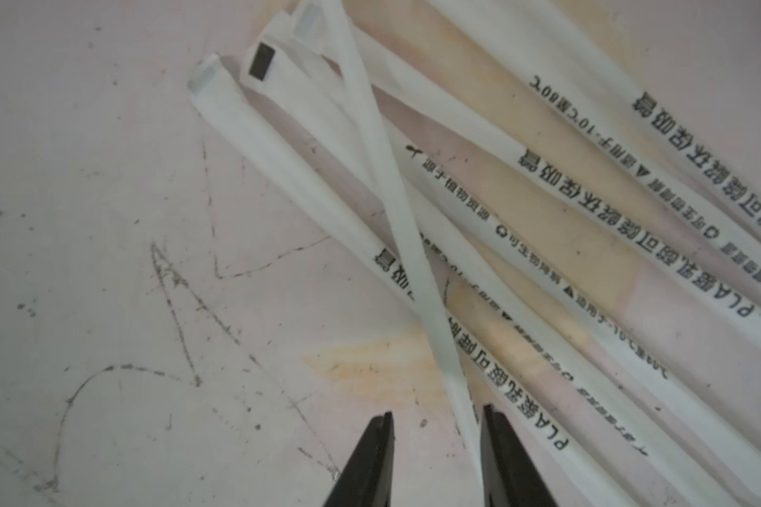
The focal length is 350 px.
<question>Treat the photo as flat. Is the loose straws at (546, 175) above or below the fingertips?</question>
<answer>above</answer>
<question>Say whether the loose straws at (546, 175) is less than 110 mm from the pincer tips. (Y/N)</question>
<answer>Y</answer>
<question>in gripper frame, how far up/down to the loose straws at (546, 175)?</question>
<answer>up: 52 mm</answer>
